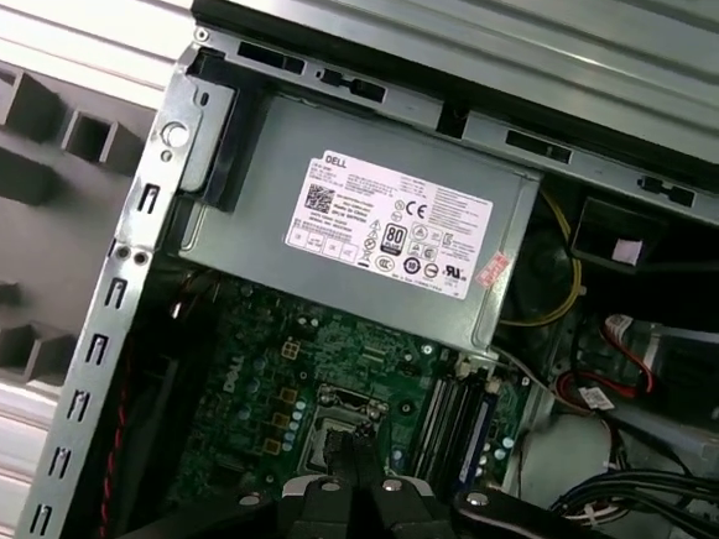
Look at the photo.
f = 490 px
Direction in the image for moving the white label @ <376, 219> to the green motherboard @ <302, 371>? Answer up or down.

down

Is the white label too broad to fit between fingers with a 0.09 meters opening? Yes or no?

no

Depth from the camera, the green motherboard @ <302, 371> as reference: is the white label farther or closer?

closer

